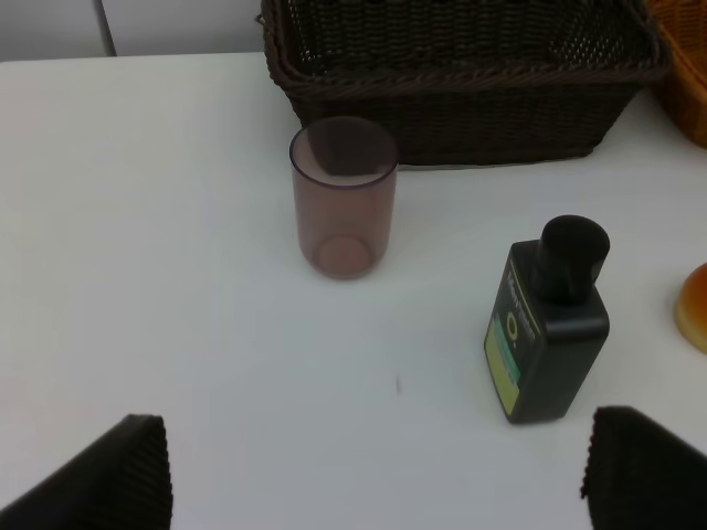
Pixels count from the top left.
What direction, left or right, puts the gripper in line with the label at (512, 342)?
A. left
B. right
B
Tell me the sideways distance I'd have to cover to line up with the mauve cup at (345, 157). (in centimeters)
left: 1.0 cm
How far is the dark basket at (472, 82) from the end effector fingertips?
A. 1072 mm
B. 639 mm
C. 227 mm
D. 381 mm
D
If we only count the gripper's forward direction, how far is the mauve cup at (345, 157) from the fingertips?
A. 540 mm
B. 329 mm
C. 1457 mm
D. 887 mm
B
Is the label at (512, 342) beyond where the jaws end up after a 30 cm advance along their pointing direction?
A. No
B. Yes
A
